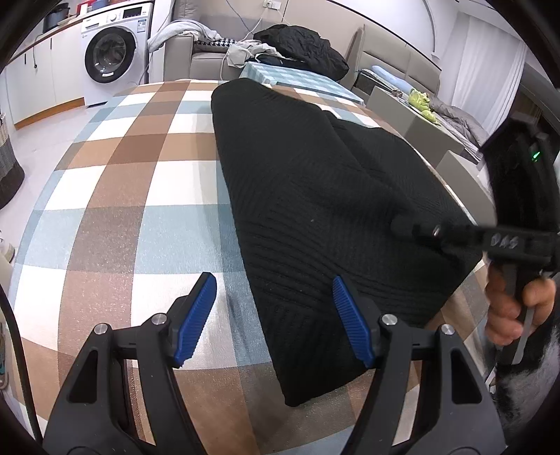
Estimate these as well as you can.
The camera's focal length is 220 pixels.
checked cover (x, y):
(116, 196)
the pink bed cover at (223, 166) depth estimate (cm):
Not found.
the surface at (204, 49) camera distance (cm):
126
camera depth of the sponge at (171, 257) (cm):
No sponge in this image.
